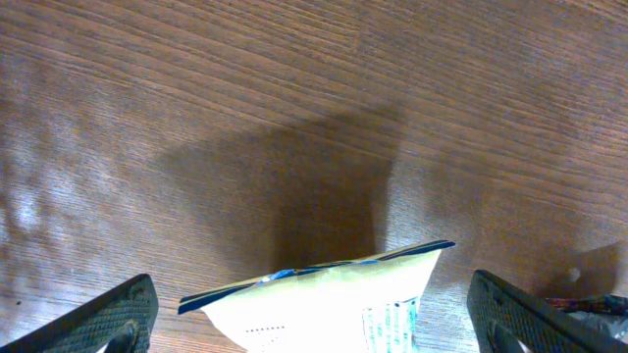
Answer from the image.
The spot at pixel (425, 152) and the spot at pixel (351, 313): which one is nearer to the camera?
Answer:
The spot at pixel (351, 313) is closer to the camera.
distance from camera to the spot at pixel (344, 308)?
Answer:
Roughly 163 mm from the viewpoint.
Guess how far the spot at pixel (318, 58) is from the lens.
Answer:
Looks like 170 mm.
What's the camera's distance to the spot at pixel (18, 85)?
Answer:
It's 169 mm away.
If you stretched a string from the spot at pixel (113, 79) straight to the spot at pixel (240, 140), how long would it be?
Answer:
About 74 mm.
